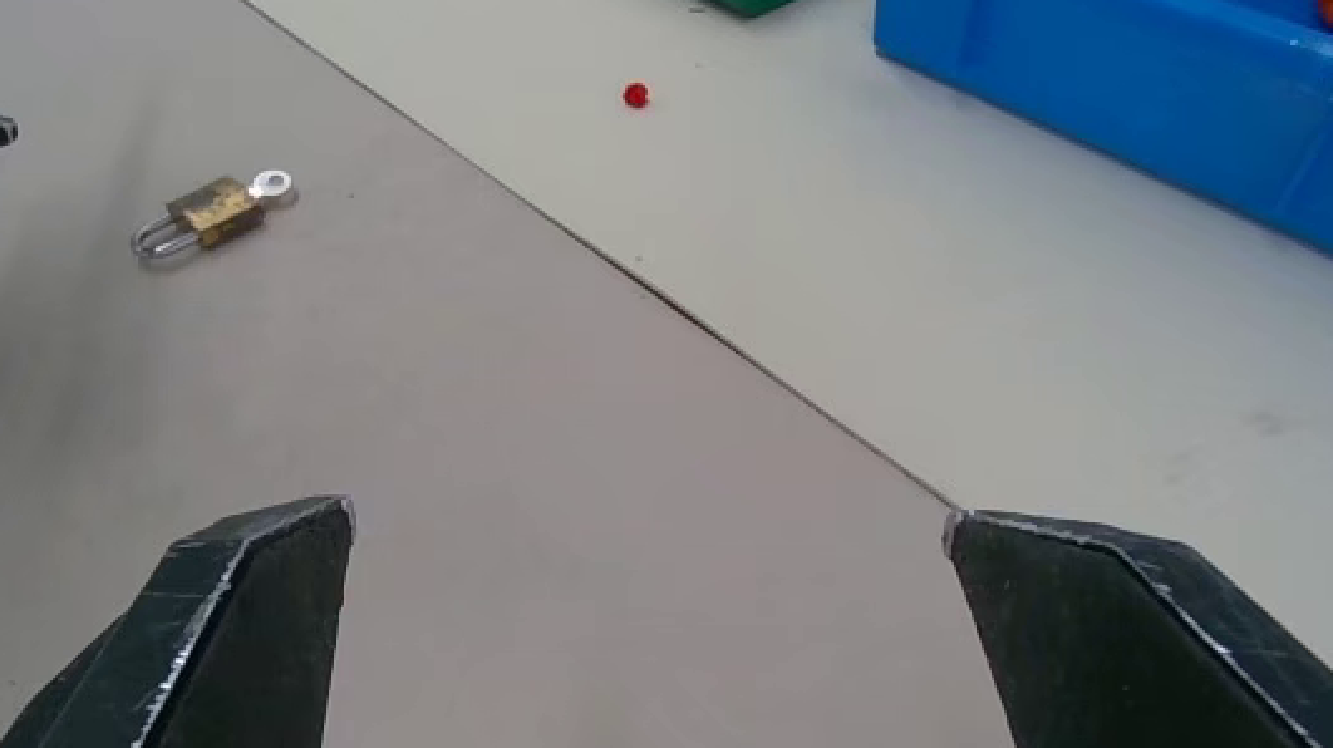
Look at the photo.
Camera-to-padlock range, in mm? Answer in a sentence.
=> The padlock sits 333 millimetres from the camera.
The padlock: how long, in mm? Answer in a sentence.
=> Physically, the padlock is about 62 millimetres in length.
